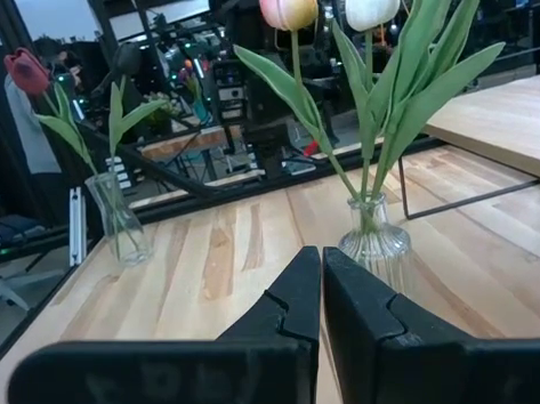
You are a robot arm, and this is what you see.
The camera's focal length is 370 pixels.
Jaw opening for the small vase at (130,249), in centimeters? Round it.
5 cm
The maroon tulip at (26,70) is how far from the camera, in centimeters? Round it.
39 cm
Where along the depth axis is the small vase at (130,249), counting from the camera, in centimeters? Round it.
58 cm
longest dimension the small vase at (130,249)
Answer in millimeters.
149 mm
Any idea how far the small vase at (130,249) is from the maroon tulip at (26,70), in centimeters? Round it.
29 cm
